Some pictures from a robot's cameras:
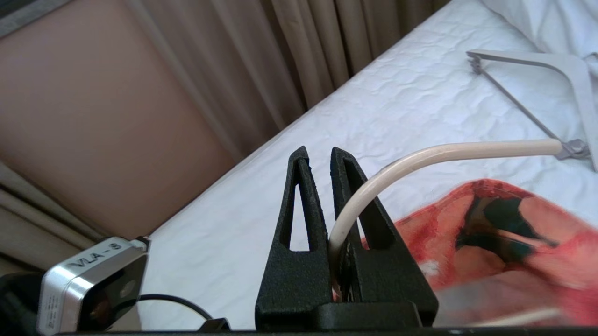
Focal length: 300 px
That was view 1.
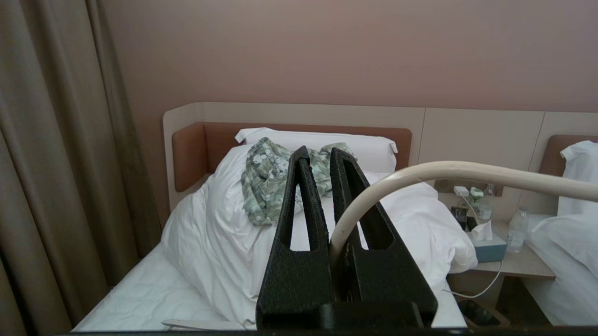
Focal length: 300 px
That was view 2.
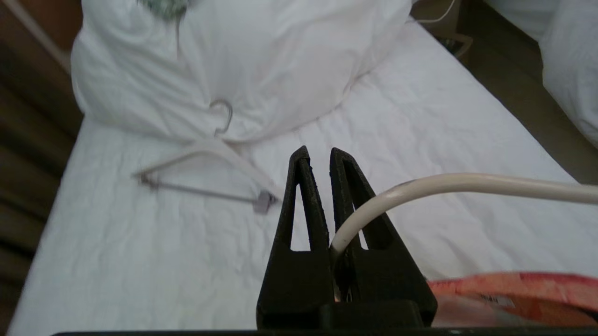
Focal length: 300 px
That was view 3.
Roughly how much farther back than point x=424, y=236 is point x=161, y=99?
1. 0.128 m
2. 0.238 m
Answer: 2. 0.238 m
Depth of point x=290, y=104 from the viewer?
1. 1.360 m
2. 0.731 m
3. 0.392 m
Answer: 2. 0.731 m
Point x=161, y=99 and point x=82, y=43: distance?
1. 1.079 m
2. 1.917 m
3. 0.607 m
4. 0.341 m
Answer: 4. 0.341 m
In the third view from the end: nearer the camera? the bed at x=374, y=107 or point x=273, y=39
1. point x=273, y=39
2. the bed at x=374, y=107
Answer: 2. the bed at x=374, y=107
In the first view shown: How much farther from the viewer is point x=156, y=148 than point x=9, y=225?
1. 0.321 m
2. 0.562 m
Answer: 1. 0.321 m
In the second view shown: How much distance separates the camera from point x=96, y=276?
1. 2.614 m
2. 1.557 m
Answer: 2. 1.557 m
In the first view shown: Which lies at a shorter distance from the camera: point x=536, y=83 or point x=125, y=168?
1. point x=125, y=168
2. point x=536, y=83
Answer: 2. point x=536, y=83
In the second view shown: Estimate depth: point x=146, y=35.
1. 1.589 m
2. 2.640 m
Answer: 1. 1.589 m
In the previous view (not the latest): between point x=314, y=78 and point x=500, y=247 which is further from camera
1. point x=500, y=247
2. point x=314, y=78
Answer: 2. point x=314, y=78
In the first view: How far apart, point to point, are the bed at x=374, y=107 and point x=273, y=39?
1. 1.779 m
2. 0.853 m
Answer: 2. 0.853 m
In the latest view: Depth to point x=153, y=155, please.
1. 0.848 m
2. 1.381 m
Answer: 1. 0.848 m
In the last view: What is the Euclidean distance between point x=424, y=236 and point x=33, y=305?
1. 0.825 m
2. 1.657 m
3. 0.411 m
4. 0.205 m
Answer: 1. 0.825 m
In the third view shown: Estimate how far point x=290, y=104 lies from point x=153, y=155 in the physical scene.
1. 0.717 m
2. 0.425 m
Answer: 2. 0.425 m
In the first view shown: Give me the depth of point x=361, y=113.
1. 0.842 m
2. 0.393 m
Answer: 1. 0.842 m
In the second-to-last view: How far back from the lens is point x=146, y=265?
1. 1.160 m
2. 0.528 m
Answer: 1. 1.160 m
